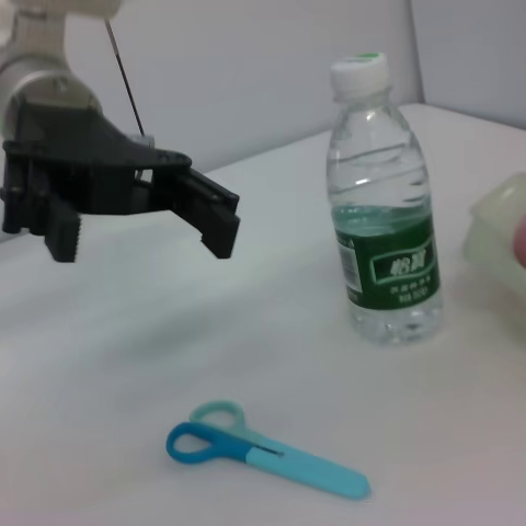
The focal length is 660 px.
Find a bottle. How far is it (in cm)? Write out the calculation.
Location: (385, 209)
Edges: (356, 57), (404, 340)
Span in the image = √((404 − 356)² + (340 − 57)²) = 287 px
True span ≈ 17.5 cm
Distance = focal length × true span / span in the image = 660 × 17.5 / 287 = 40.2 cm
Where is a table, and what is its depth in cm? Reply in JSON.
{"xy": [219, 345], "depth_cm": 47.8}
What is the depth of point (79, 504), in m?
0.37
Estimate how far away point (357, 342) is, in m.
0.44
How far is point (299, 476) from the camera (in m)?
0.34
